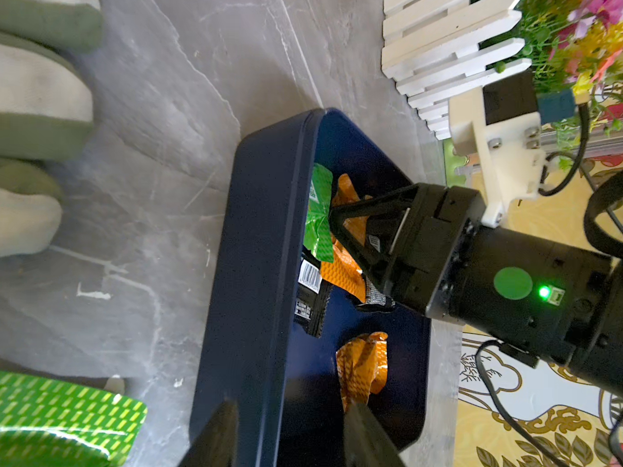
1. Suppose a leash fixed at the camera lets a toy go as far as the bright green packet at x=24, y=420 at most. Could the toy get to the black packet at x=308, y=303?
no
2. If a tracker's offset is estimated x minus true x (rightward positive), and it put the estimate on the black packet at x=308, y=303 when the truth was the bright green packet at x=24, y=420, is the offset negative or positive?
positive
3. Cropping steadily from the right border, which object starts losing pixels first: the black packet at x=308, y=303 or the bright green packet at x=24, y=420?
the black packet
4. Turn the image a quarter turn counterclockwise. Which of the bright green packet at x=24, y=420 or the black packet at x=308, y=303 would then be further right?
the bright green packet
